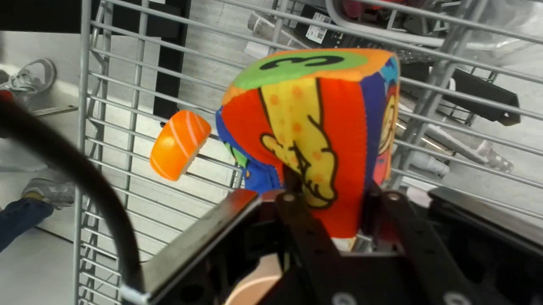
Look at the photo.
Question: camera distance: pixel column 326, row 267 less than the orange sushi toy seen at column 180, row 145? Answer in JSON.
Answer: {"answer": true}

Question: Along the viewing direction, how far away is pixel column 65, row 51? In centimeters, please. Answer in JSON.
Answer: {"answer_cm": 113.3}

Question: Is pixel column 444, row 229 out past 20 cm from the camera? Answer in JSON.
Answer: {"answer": false}

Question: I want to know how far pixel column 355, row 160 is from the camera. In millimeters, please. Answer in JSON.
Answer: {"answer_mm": 121}

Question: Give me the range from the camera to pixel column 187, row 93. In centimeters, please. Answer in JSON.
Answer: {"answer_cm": 100.8}

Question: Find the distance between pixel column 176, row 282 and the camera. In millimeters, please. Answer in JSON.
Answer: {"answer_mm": 79}

